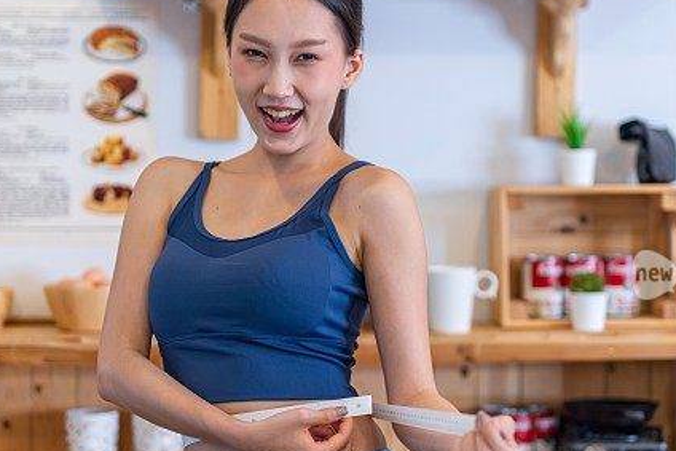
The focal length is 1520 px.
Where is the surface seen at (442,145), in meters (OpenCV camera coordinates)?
(0.22, -0.17, 3.20)

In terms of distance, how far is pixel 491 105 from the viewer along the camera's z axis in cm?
320

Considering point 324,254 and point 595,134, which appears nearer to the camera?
point 324,254

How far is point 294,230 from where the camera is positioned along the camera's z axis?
71.1 inches

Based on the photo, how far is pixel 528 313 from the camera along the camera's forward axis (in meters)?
3.15

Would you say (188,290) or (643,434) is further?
(643,434)

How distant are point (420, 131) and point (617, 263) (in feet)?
1.63

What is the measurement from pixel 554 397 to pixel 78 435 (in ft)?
3.28

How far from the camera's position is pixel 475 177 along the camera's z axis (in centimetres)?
320

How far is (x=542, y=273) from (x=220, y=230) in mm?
1408

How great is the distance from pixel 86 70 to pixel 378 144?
62 cm

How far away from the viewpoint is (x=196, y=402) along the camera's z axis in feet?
5.78

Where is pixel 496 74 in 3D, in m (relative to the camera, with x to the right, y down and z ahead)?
(0.33, -0.32, 3.20)

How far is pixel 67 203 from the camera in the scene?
10.4ft

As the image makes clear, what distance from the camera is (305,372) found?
178 cm

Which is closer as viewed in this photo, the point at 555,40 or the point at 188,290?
the point at 188,290

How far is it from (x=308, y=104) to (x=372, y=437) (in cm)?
41

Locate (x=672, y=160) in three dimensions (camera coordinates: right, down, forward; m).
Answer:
(0.69, -0.13, 3.12)

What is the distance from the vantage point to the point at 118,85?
316 cm

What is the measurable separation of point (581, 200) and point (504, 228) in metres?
0.21

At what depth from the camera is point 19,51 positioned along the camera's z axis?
3.15 metres
